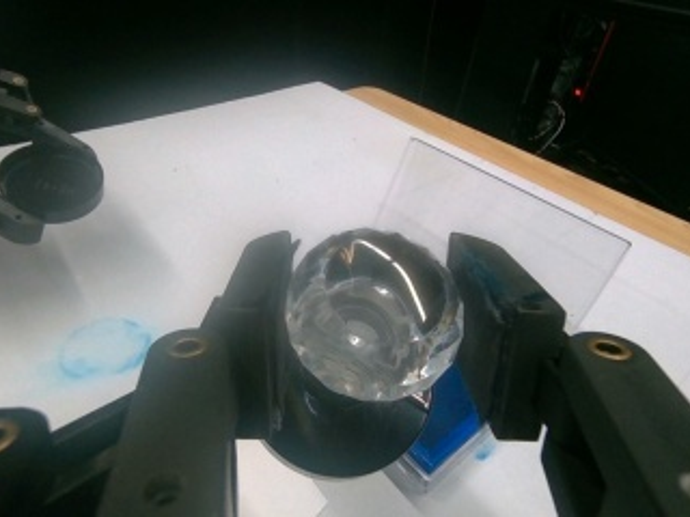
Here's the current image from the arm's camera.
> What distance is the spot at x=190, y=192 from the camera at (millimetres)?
That's 391 millimetres.
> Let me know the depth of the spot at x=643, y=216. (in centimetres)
The spot at x=643, y=216 sits about 45.4 centimetres away.
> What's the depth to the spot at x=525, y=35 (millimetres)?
It's roughly 1328 millimetres from the lens.
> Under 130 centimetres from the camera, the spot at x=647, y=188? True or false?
False.
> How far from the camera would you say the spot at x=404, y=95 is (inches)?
Approximately 58.9 inches.
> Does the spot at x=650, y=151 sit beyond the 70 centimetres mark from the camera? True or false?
True.
